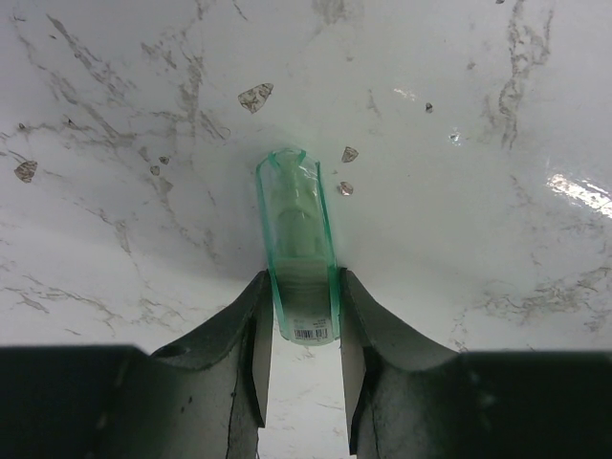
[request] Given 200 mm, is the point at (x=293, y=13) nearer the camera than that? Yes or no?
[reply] Yes.
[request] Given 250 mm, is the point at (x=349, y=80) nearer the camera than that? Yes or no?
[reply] Yes.
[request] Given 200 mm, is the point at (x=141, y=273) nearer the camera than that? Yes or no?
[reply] Yes.
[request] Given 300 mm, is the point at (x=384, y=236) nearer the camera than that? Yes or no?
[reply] Yes.
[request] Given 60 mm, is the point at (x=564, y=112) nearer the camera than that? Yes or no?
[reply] No.
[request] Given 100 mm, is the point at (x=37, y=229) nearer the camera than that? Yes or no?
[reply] No.
